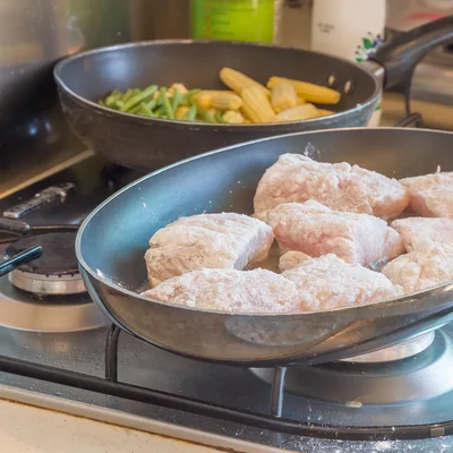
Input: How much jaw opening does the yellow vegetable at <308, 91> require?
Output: 0.6 inches.
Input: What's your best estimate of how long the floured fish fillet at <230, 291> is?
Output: 3.7 inches.
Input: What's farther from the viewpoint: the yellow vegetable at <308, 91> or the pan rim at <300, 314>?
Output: The yellow vegetable.
